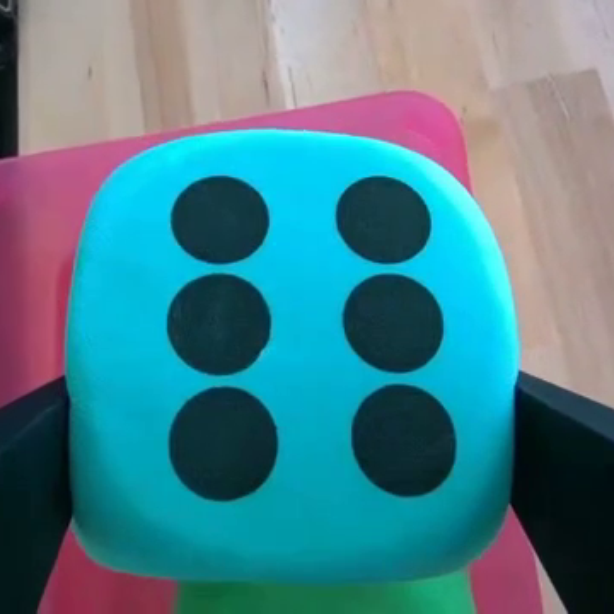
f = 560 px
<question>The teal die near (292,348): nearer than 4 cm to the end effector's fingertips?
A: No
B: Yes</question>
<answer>B</answer>
